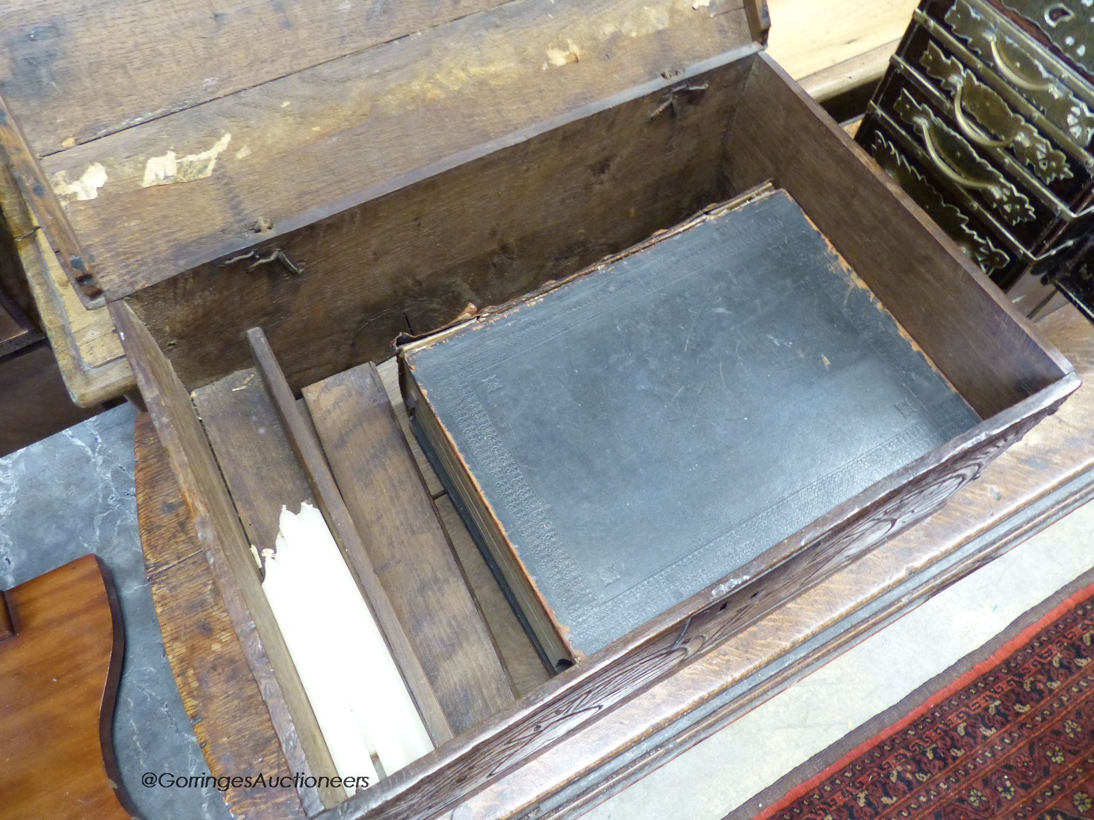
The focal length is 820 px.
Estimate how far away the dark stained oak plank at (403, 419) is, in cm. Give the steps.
Edge pixels: (385, 360), (435, 499)
True size ≈ 19.0 cm
Apparent size = √((435 - 385)² + (499 - 360)²) = 148 px
Depth = focal length · true size / apparent size = 820 · 19.0 / 148 = 105.3 cm
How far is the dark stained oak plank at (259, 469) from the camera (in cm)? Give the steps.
Edge pixels: (206, 385), (272, 548)
True size ≈ 20.4 cm
Apparent size = √((272 - 206)² + (548 - 385)²) = 176 px
Depth = focal length · true size / apparent size = 820 · 20.4 / 176 = 95.0 cm
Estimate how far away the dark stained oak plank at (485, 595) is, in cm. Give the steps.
Edge pixels: (439, 496), (535, 688)
True size ≈ 25.2 cm
Apparent size = √((535 - 439)² + (688 - 496)²) = 215 px
Depth = focal length · true size / apparent size = 820 · 25.2 / 215 = 96.1 cm
